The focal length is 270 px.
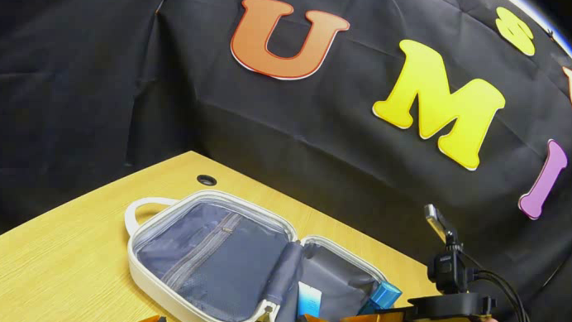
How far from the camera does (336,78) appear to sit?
25.74 inches

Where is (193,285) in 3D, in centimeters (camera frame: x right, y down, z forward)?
(-9.9, 15.4, 24.4)

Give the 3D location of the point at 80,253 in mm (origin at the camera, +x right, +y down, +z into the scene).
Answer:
(-270, 128, 247)

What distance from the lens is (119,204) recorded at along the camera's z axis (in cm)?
38.2

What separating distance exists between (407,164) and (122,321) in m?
0.706

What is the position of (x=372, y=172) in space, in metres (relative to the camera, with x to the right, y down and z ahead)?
(0.232, 0.027, 0.677)

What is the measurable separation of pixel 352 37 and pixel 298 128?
0.331 m

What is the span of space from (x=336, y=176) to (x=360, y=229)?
0.631 feet

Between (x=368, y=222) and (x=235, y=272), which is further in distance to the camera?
(x=368, y=222)

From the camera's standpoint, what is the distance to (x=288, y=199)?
28.20 inches

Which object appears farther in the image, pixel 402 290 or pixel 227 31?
pixel 227 31

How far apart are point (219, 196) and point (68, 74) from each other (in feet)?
1.895

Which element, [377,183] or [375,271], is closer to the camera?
[375,271]

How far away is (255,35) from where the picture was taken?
669mm

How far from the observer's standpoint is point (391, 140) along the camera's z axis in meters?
0.650

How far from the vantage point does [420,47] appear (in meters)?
0.577

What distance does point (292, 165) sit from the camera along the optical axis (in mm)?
720

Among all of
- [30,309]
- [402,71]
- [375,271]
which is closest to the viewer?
[30,309]

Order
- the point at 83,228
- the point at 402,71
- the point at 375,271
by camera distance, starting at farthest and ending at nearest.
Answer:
the point at 402,71
the point at 375,271
the point at 83,228

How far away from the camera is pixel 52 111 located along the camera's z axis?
487mm

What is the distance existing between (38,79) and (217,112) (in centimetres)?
52.4

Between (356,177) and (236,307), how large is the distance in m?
0.530

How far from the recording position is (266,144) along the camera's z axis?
72.0 centimetres
